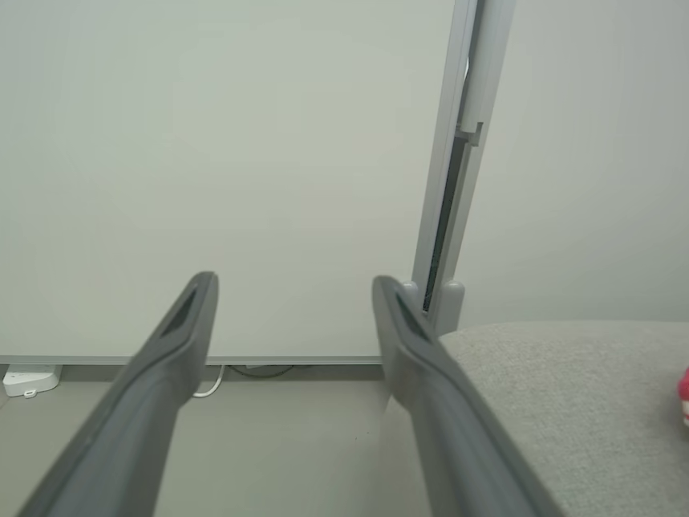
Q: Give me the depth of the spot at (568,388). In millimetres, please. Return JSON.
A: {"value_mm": 310}
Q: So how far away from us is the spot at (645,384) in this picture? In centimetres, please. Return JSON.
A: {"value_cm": 30.9}
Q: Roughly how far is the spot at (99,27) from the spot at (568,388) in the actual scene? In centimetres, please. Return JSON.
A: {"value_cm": 63.9}
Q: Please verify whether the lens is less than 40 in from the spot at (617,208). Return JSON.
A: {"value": true}
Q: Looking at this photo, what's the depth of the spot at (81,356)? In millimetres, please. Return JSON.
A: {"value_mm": 671}
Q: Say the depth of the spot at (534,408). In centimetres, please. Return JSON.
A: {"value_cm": 29.6}
